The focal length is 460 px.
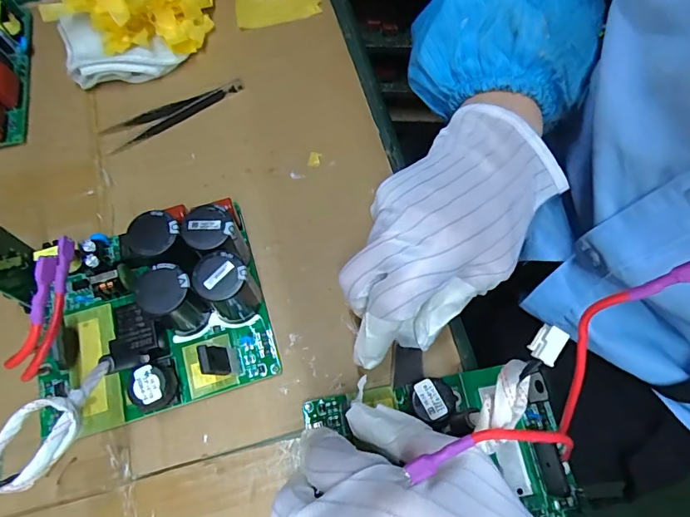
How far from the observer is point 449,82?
0.292 meters

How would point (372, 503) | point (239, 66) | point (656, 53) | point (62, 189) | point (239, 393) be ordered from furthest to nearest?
point (239, 66) → point (62, 189) → point (239, 393) → point (656, 53) → point (372, 503)

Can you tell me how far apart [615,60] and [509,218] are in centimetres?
9.9

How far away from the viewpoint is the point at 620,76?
0.242m

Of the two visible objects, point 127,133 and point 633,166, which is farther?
point 127,133

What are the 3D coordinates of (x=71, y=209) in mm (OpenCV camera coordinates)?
(-193, -34, 328)

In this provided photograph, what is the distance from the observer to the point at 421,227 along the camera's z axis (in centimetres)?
23.8

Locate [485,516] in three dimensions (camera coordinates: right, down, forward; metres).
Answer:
(0.052, 0.095, 0.171)

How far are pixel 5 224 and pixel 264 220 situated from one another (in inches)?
7.19

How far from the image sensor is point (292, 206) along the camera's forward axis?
32.3 cm

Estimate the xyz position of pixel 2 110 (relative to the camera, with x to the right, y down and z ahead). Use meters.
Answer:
(-0.252, -0.109, 0.341)

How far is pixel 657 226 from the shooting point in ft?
0.797

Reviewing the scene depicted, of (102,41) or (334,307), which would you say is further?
(102,41)

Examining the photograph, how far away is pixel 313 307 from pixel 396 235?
8.1cm

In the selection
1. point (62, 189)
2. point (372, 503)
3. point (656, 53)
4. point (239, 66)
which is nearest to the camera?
point (372, 503)

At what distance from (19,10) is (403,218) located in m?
0.381

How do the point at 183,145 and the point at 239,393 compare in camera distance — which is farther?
the point at 183,145

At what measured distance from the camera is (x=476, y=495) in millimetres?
176

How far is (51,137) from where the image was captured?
34.7 cm

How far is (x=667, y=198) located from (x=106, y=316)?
0.324m

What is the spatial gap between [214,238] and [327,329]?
88 mm

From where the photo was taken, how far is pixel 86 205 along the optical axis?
32.9 centimetres

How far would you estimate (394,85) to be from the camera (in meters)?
0.999
